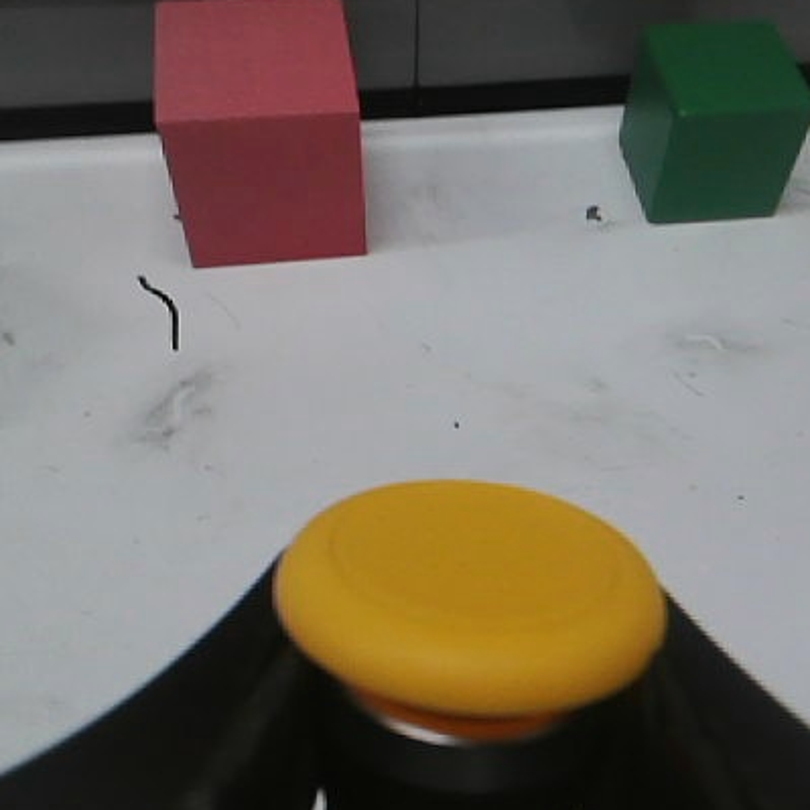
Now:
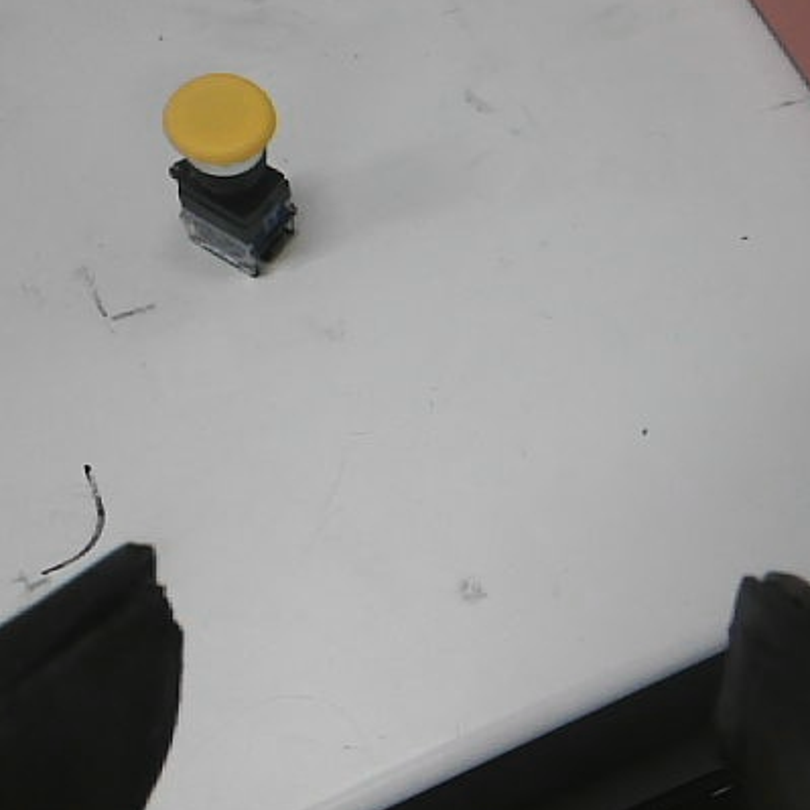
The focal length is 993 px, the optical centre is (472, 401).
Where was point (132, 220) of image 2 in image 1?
hidden
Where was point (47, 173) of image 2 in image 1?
hidden
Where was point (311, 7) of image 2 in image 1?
[677, 408]
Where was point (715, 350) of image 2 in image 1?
out of view
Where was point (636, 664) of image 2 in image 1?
out of view
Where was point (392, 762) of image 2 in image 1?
out of view
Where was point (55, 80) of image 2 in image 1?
[296, 465]
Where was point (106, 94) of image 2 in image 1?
hidden
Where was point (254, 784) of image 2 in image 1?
out of view
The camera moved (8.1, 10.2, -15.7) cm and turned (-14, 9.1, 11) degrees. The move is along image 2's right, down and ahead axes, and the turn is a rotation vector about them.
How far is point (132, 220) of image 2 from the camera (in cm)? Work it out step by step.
Same point in image 1: hidden, so can't triangulate
Depth ≈ 40.9 cm
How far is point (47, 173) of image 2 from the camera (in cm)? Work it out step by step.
Same point in image 1: hidden, so can't triangulate
Depth ≈ 41.4 cm
